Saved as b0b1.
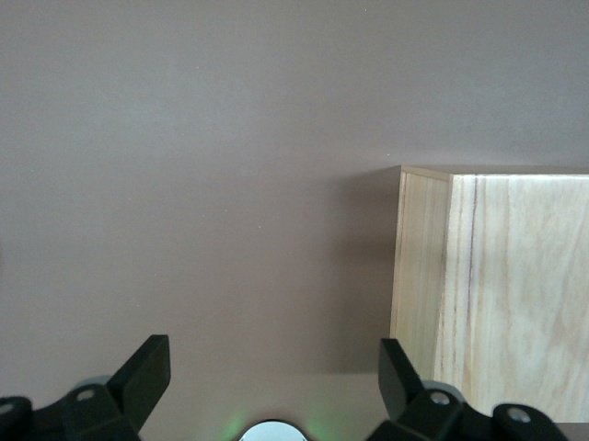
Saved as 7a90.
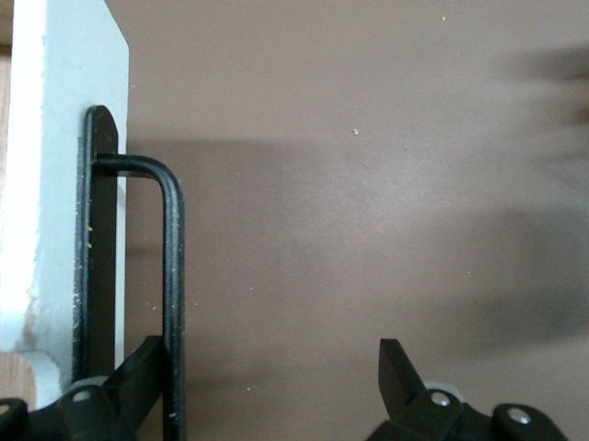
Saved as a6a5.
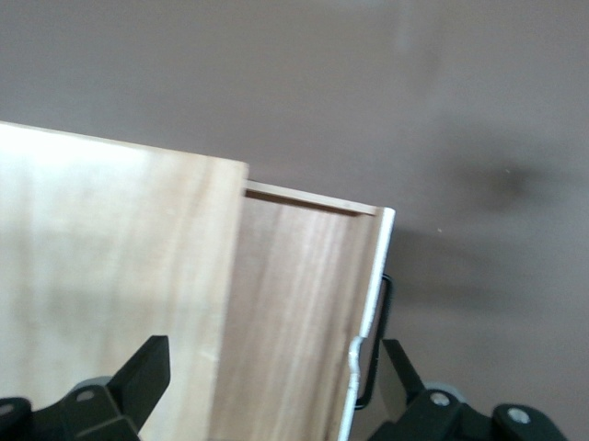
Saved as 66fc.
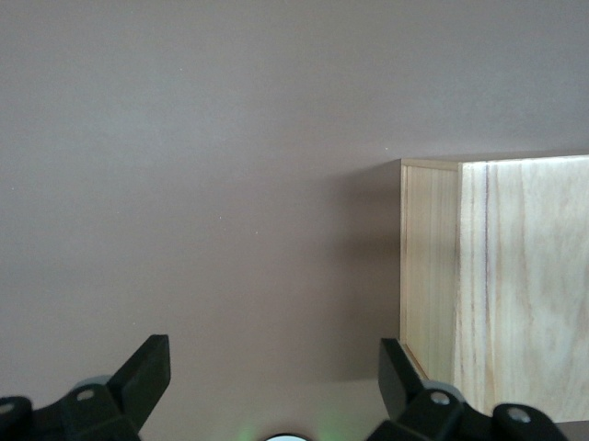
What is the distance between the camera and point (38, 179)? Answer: 58.1 cm.
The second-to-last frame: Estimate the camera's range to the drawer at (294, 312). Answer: 44.7 cm.
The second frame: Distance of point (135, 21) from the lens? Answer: 30.7 cm.
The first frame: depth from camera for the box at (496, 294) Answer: 45.1 cm.
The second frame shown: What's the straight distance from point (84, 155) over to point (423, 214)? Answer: 27.0 cm.
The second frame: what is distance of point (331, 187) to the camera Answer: 31.4 cm.
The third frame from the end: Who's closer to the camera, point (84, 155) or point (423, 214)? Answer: Point (84, 155).
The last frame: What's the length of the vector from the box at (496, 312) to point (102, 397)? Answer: 44.2 cm.
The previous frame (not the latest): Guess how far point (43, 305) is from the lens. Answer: 31.9 cm.
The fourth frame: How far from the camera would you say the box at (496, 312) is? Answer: 42.6 cm.
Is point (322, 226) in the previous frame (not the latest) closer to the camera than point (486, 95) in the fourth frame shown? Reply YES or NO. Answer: YES.
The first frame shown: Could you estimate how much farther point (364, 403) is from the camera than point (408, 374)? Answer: 60.3 cm.
